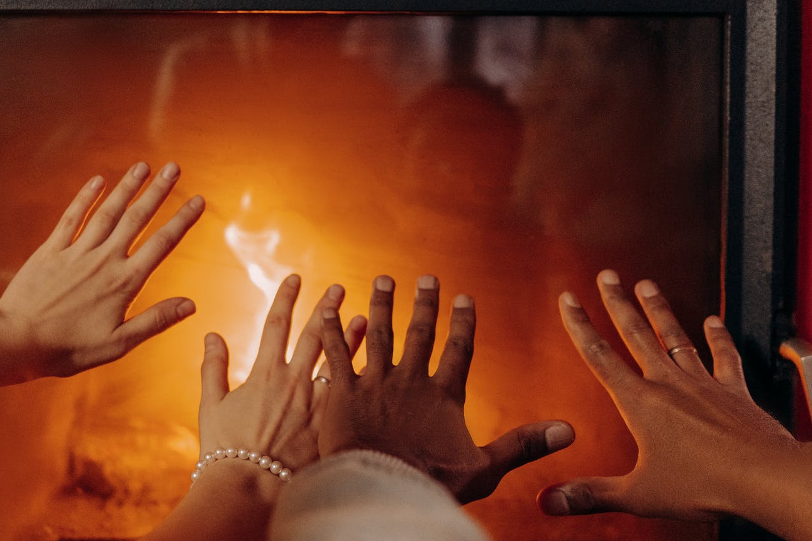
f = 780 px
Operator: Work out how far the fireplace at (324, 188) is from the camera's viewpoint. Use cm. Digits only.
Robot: 64.1
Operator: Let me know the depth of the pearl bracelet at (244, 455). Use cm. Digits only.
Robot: 57.7
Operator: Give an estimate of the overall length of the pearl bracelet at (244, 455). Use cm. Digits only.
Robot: 6.6
